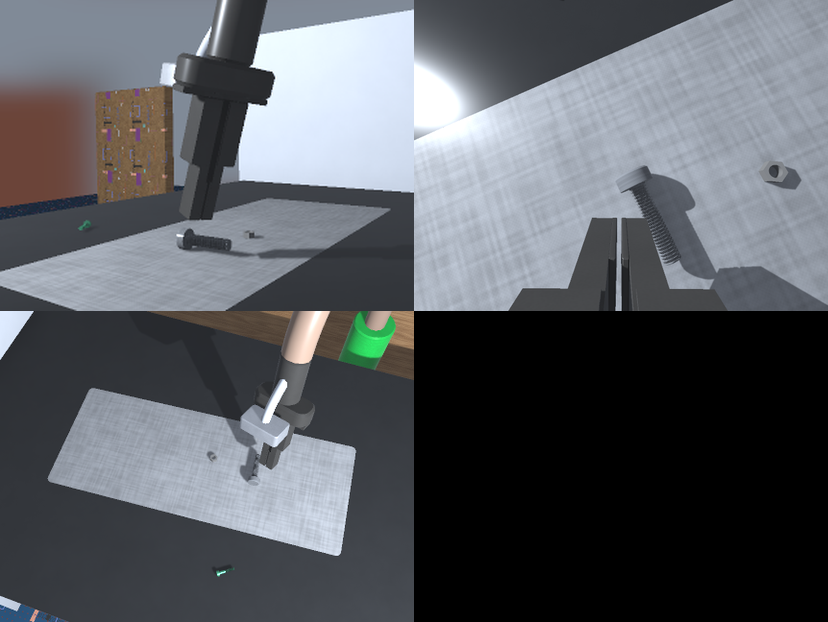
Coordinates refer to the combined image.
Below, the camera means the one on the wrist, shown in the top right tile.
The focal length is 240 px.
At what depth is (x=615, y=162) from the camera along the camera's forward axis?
167mm

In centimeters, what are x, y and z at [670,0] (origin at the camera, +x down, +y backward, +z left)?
(-12.1, -18.6, -3.9)

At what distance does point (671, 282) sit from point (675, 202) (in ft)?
0.162

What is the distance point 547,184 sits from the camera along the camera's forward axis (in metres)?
0.169

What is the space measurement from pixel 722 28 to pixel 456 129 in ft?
0.708

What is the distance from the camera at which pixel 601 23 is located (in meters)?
0.188

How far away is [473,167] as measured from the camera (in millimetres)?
177

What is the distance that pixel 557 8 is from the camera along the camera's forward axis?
0.194m

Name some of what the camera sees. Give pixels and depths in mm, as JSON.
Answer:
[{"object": "bolt", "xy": [649, 211], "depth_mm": 144}, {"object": "nut", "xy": [778, 169], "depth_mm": 153}]

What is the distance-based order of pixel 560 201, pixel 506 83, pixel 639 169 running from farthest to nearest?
pixel 506 83 > pixel 560 201 > pixel 639 169

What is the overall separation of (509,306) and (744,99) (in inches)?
8.34

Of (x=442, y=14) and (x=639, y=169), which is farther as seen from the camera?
(x=442, y=14)

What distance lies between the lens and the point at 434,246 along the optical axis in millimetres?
169

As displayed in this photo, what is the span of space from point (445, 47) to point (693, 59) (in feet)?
0.660

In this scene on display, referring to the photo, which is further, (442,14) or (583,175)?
(442,14)

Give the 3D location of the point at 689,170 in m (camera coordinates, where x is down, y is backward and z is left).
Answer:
(0.010, -0.161, -0.047)

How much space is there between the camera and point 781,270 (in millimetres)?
146

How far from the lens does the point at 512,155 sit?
6.91 inches
